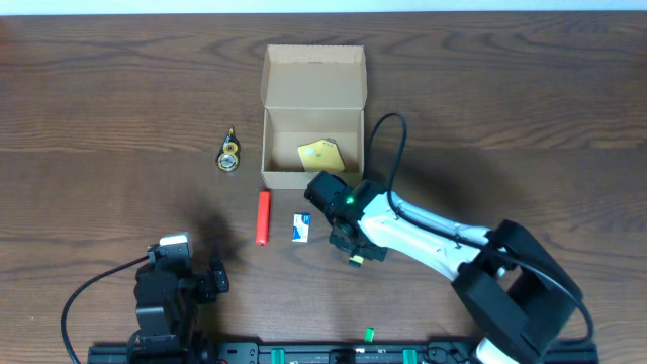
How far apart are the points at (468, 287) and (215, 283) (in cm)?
45.4
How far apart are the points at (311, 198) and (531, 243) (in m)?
0.354
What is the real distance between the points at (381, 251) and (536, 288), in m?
0.342
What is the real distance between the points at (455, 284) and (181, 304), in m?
0.373
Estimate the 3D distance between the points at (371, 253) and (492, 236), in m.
0.341
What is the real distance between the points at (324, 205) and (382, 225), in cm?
16.3
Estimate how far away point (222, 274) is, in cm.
75.0
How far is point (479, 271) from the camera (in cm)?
44.6
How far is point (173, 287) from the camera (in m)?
0.611
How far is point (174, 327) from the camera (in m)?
0.622
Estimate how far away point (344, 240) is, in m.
0.800
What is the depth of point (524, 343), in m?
0.446
